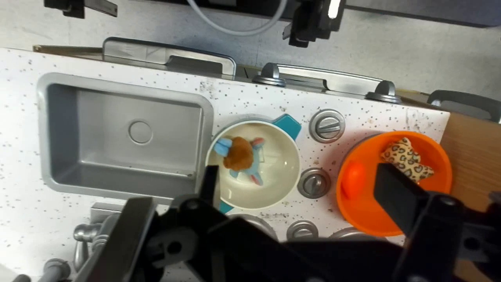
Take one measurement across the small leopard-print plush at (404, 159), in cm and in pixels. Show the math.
Real size: about 6.5 cm
Edge pixels: (391, 143), (420, 179)
Apparent size = sqrt((420 - 391)^2 + (179 - 143)^2) = 46 px
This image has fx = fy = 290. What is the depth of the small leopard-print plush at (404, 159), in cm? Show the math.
Distance from the camera = focal length * real size / apparent size = 290 * 6.5 / 46 = 41.0 cm
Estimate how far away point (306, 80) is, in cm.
55.3
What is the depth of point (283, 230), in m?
0.494
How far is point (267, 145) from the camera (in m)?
0.424
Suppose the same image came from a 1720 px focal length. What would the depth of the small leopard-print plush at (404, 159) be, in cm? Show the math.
Distance from the camera = focal length * real size / apparent size = 1720 * 6.5 / 46 = 243.0 cm
